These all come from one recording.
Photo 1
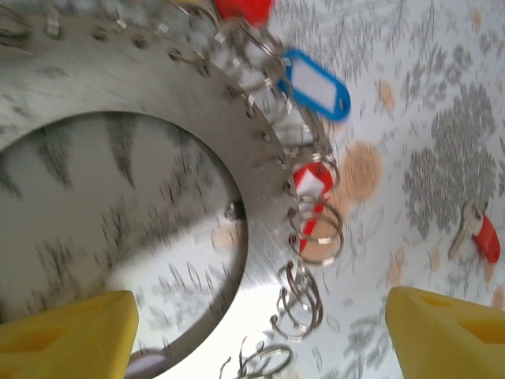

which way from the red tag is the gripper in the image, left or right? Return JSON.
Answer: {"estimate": "left"}
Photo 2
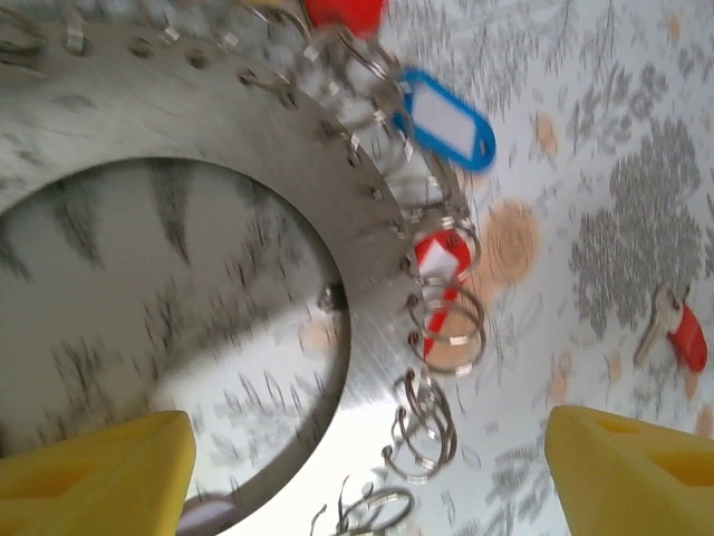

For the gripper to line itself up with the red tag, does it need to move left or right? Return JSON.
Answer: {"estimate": "right"}
